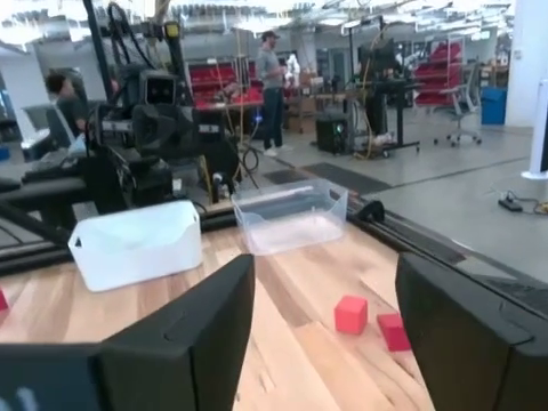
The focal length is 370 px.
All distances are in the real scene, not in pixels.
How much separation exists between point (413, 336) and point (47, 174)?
1247 millimetres

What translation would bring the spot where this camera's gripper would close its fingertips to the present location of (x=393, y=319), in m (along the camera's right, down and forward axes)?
(0.123, 0.112, 0.312)

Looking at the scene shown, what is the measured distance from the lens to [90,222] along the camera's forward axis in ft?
2.177

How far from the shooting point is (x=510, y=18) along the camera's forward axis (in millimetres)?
5134

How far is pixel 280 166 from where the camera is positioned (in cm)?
472.1

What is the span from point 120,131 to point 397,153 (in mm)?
4982

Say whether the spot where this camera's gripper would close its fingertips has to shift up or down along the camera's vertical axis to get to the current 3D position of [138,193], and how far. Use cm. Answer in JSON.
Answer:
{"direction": "up", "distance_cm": 4.2}

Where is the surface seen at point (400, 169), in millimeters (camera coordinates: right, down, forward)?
(1494, -425, 4301)

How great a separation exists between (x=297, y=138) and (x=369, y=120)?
138.0cm

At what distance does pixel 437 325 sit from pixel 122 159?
0.721m

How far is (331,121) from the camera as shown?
16.929 feet

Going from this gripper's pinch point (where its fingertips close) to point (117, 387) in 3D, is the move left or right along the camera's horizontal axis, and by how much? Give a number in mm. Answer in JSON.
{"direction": "left", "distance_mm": 33}

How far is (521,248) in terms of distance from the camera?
230.6 centimetres

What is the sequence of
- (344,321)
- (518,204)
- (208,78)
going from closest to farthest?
(344,321) < (518,204) < (208,78)

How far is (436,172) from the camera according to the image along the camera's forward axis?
3.979 m

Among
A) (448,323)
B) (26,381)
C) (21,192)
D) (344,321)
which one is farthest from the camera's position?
(21,192)

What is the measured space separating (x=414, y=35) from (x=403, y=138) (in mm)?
1422

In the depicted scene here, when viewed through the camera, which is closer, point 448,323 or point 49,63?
point 448,323

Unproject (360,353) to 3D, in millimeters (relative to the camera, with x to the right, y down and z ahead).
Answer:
(94, 160, 393)

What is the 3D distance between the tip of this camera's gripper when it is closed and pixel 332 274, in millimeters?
463

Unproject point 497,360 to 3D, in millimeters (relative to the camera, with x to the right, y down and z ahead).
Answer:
(38, 26, 60)

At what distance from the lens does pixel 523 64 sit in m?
4.961

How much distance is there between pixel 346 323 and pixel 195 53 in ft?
16.867

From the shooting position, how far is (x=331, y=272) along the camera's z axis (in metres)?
0.566

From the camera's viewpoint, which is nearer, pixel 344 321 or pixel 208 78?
pixel 344 321

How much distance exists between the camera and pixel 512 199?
301.1cm

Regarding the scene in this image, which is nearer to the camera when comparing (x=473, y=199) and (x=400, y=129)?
(x=473, y=199)
